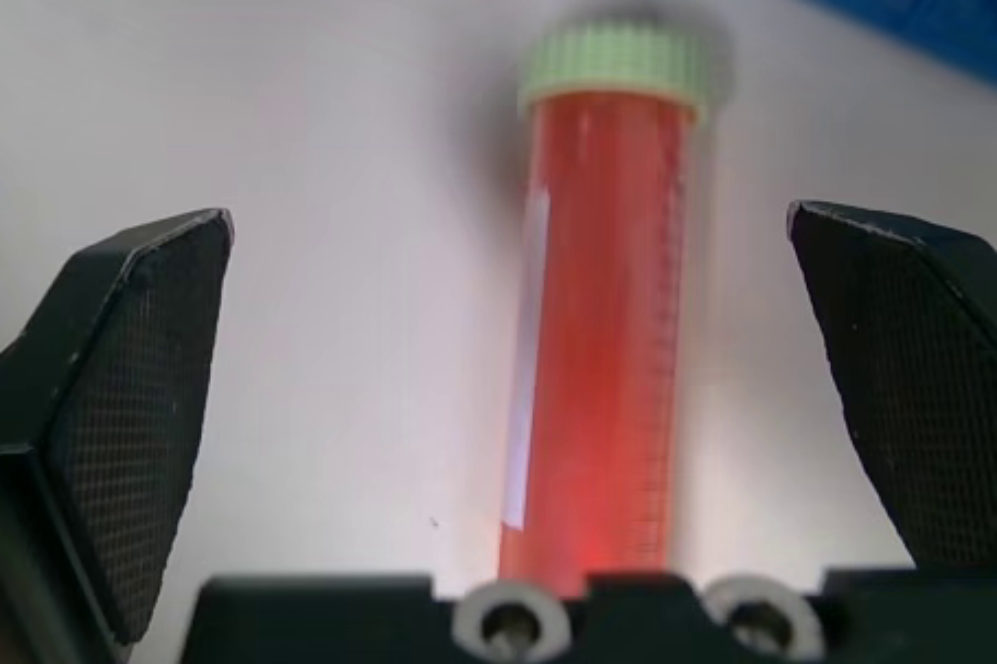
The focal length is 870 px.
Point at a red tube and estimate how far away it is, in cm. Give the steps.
Pixel: (601, 321)
Opposite edges: (519, 304), (677, 311)
Apparent size = √((677 - 519)² + (311 - 304)²) = 158 px
Physical size ≈ 2.8 cm
Distance from the camera = focal length · physical size / apparent size = 870 · 2.8 / 158 = 15.4 cm
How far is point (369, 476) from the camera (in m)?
0.18
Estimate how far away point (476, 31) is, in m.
0.19
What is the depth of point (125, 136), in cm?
20.2
